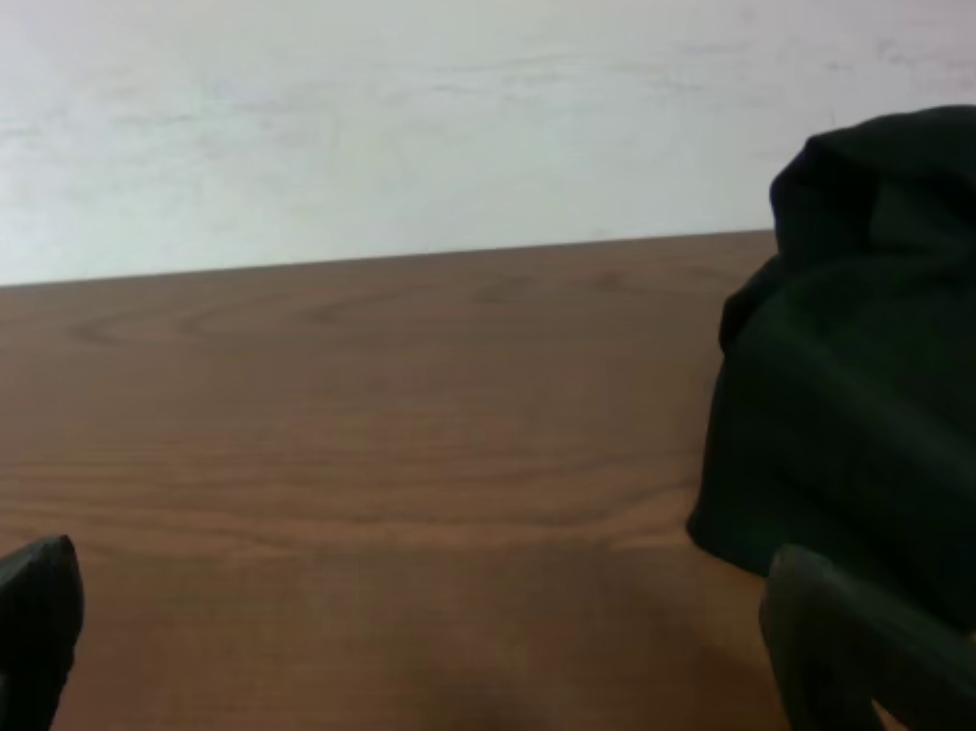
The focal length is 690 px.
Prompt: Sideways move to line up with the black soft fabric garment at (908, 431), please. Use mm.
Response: Right 176 mm

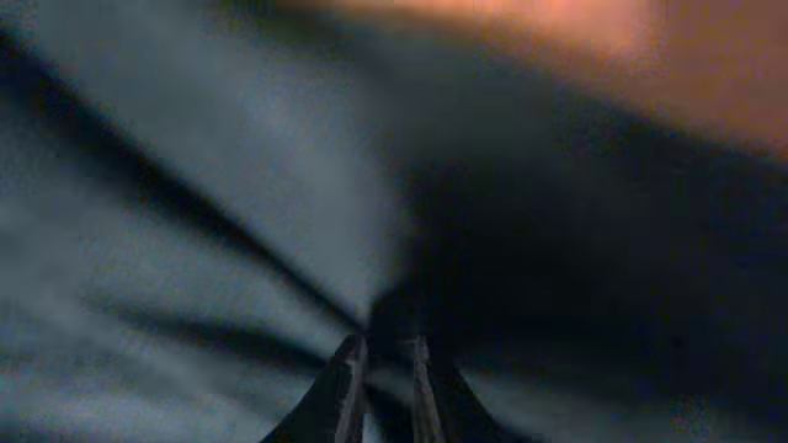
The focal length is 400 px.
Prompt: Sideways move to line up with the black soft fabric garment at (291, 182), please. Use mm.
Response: Left 24 mm

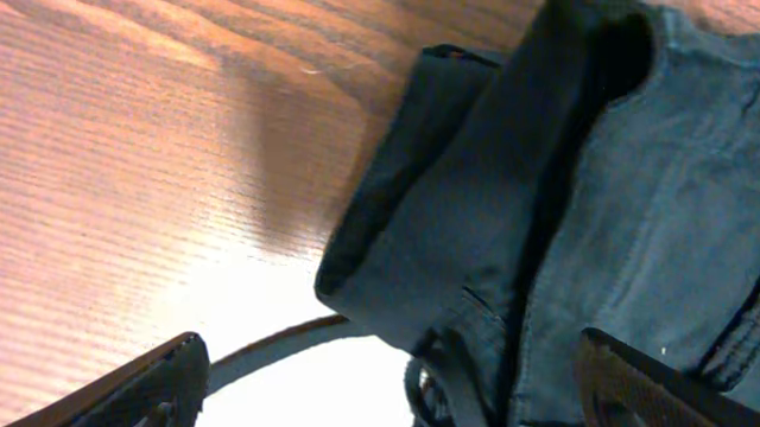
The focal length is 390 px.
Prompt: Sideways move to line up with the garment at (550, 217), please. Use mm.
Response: Right 69 mm

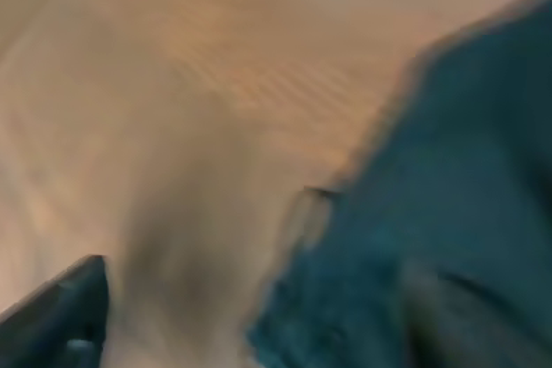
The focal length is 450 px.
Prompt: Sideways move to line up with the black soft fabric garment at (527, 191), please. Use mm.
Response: Right 131 mm

